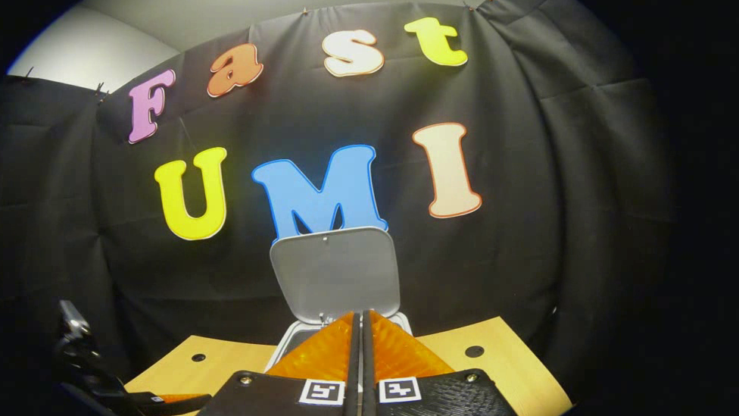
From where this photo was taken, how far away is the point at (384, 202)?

approx. 65.7 centimeters

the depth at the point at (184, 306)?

approx. 62.0 centimeters

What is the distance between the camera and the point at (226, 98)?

approx. 60.2 centimeters

